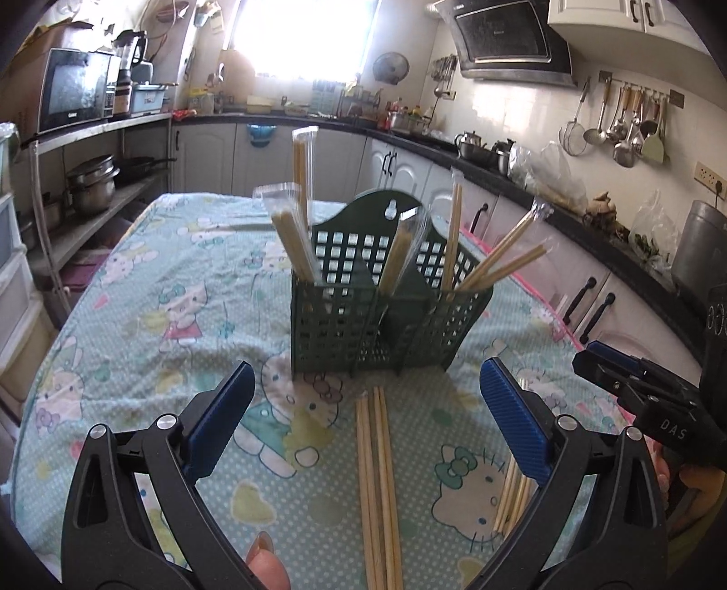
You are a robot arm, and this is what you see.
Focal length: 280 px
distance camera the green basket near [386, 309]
226 mm.

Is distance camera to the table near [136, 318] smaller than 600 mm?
Yes.

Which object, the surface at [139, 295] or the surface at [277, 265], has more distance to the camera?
The surface at [277, 265].

